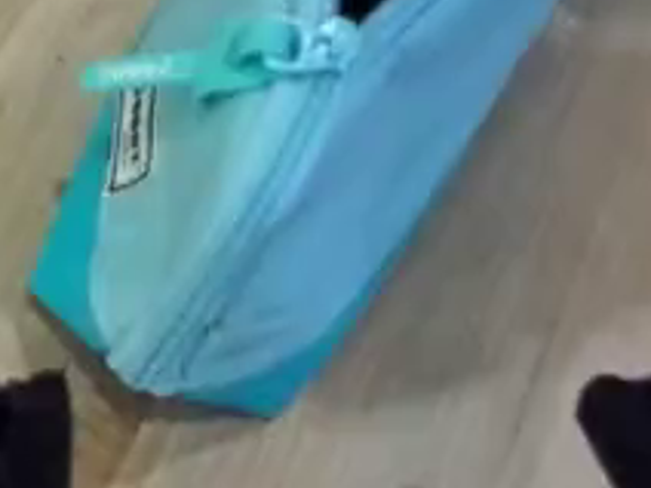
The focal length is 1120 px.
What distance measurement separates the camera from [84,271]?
27.8cm

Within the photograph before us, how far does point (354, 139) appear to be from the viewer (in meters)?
0.248

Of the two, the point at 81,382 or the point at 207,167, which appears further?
the point at 81,382

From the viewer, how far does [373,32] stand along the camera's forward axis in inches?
9.59

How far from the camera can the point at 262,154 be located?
234 millimetres

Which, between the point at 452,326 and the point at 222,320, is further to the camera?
the point at 452,326

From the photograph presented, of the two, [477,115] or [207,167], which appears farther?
[477,115]

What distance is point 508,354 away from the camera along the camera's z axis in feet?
1.080

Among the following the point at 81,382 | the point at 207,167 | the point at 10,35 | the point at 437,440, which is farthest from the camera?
the point at 10,35

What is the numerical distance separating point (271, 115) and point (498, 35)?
0.089 m

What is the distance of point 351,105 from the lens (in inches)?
9.41

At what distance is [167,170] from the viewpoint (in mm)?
257

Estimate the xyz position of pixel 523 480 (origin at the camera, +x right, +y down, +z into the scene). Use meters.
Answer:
(0.051, 0.063, 0.313)

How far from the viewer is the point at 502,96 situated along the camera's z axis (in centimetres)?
37.1

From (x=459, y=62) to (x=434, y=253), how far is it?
7.1cm

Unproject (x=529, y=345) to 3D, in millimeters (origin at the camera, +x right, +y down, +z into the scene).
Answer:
(55, 29, 333)

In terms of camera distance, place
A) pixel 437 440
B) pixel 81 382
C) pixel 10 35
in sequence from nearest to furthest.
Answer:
pixel 81 382 < pixel 437 440 < pixel 10 35

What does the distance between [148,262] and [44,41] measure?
11.5 cm

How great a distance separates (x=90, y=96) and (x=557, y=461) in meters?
0.167

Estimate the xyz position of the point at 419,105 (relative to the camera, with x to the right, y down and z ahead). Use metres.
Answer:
(0.020, -0.032, 0.273)

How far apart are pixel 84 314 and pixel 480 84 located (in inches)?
4.67

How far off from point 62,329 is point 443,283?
11.0 cm

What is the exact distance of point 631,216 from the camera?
36.2 centimetres
